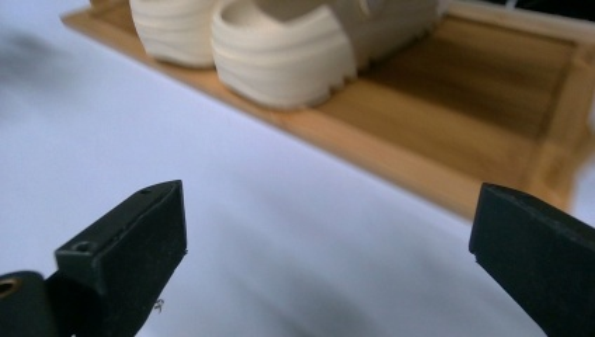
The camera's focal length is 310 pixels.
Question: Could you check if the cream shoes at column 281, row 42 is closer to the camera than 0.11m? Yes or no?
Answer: no

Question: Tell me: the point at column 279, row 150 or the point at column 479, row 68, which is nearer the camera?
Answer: the point at column 279, row 150

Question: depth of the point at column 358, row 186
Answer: 0.175m

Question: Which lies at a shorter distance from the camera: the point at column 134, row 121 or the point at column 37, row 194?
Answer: the point at column 37, row 194

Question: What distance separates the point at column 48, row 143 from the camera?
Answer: 0.217m

